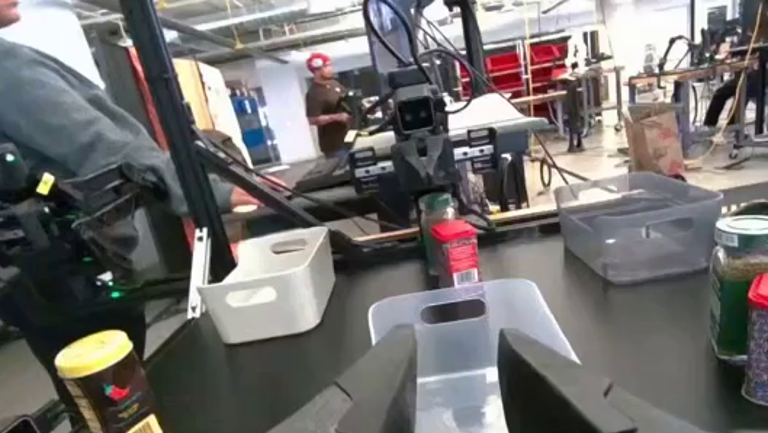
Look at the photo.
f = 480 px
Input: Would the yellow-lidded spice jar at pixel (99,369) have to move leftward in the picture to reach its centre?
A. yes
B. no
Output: B
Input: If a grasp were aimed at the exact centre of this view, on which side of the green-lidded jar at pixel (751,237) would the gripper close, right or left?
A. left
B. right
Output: A
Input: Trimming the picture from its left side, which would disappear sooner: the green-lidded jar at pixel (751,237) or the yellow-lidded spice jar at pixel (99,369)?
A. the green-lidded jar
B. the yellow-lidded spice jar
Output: B
